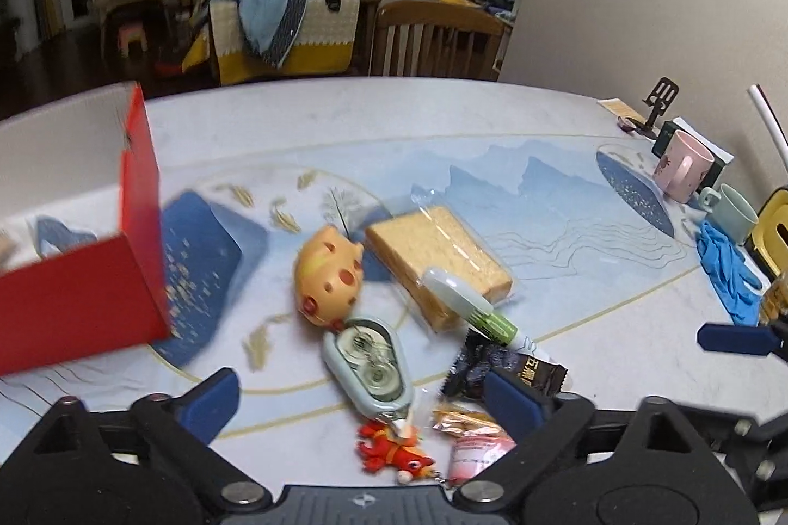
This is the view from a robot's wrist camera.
The orange toy seen at (329, 277), compared to the red box seen at (93, 298), appears on the right side in the image.
To reach the pink mug, the small red rubber horse toy seen at (414, 465) would have to move horizontally in the image, toward the right.
Vertical direction in the photo, the orange toy seen at (329, 277) to the small red rubber horse toy seen at (414, 465): down.
Vertical direction in the photo, the red box seen at (93, 298) to the small red rubber horse toy seen at (414, 465): down.
the pink mug is the destination; in depth from the camera, the red box seen at (93, 298) goes farther
Distance to the camera of the small red rubber horse toy seen at (414, 465), compared with the pink mug: closer.
